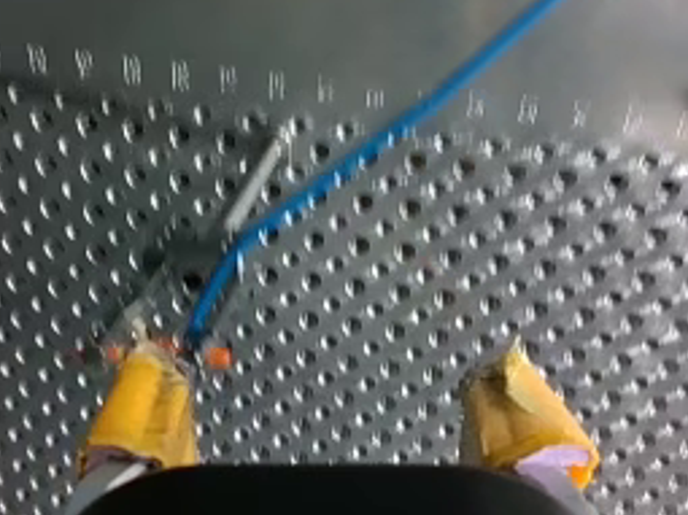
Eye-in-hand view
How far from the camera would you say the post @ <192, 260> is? around 22.7 cm
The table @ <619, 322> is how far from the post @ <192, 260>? around 20.9 cm
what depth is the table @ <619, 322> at around 35.7 cm
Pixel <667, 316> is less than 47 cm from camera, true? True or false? true
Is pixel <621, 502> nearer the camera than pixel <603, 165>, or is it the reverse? pixel <603, 165>
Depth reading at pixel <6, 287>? around 38.2 cm
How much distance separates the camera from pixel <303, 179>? around 34.4 cm
